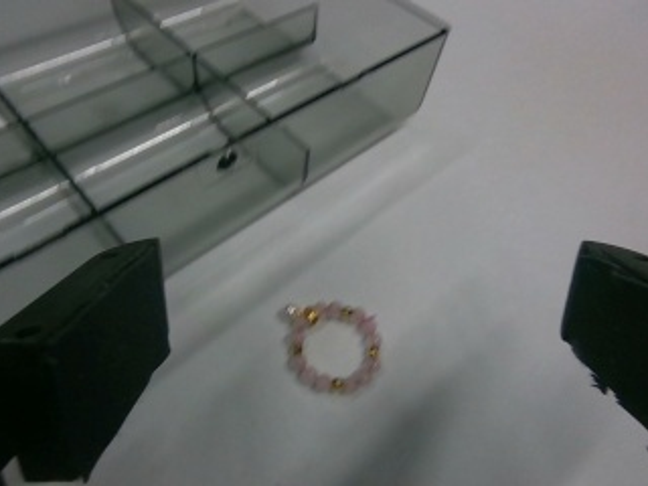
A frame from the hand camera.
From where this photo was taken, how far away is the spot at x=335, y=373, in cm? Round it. Close to 13 cm.
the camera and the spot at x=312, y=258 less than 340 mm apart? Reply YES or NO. YES
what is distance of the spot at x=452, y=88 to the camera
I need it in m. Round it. Looks like 0.20 m.
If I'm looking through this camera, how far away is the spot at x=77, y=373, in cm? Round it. Its depth is about 6 cm.
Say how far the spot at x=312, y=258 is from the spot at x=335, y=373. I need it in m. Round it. Looks like 0.04 m.
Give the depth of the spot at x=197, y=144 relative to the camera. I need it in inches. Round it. Depth: 6 in.
